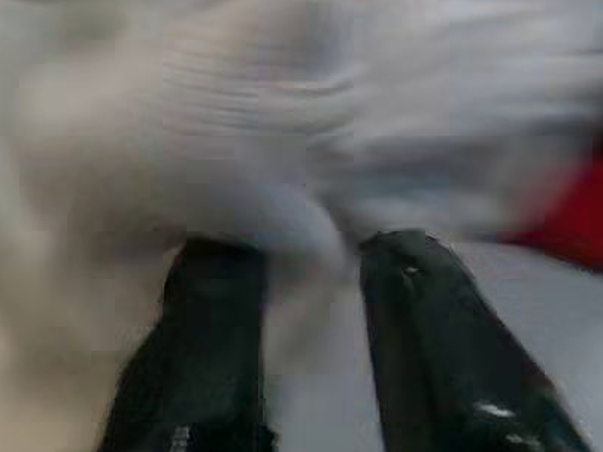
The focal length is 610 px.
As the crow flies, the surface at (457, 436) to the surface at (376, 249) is 3 cm.
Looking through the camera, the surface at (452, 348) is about 7 cm away.
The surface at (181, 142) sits 7 cm from the camera.
